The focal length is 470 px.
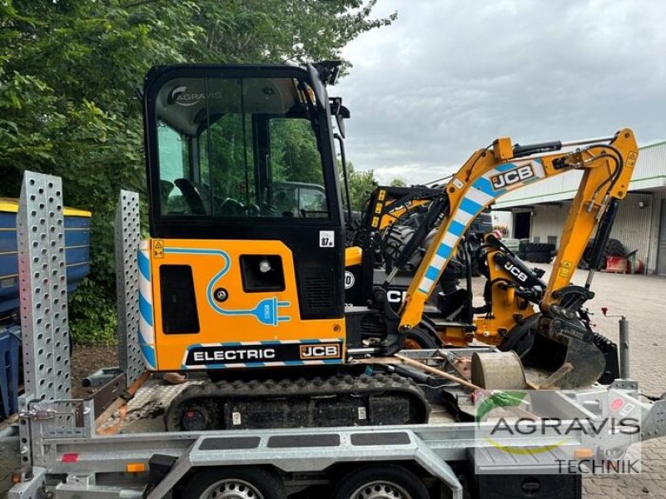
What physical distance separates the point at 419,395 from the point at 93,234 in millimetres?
5206

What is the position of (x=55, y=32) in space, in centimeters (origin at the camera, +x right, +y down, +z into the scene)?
(-313, -244, 529)

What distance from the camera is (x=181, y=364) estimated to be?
313cm

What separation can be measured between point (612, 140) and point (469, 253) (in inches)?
109

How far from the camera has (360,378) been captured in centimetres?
333

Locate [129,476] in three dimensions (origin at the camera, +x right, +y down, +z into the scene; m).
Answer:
(-1.32, 1.48, 3.05)

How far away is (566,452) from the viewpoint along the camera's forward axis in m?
3.05

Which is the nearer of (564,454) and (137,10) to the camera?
(564,454)

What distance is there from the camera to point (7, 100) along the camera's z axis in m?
4.72

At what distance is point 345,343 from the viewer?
3.37 metres

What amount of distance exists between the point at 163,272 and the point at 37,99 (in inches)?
133

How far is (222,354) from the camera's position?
314 cm

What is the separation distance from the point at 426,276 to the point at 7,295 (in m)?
3.61

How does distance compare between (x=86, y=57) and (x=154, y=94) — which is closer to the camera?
(x=154, y=94)

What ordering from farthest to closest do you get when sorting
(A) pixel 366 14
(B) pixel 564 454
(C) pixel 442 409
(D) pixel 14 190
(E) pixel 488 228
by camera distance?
(A) pixel 366 14
(E) pixel 488 228
(D) pixel 14 190
(C) pixel 442 409
(B) pixel 564 454

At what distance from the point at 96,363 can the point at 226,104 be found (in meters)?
5.23

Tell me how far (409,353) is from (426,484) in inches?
65.4

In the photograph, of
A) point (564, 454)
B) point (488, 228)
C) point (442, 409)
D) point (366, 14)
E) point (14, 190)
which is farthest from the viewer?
point (366, 14)

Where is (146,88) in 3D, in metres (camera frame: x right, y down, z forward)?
(-1.21, -1.05, 3.06)

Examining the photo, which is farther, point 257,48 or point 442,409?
point 257,48

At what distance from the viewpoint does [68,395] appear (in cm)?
318

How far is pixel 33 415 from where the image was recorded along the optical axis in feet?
9.36

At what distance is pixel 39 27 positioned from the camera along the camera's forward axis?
5.53 meters
